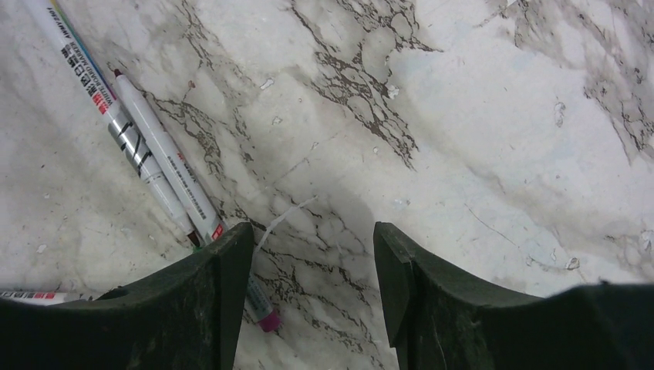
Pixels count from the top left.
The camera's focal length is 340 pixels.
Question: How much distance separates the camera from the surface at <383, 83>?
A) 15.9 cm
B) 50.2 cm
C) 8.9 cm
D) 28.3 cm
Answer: A) 15.9 cm

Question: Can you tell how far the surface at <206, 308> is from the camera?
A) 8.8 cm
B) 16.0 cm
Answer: A) 8.8 cm

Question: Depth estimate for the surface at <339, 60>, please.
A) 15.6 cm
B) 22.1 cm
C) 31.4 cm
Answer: A) 15.6 cm

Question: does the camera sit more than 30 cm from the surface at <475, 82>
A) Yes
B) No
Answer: B) No

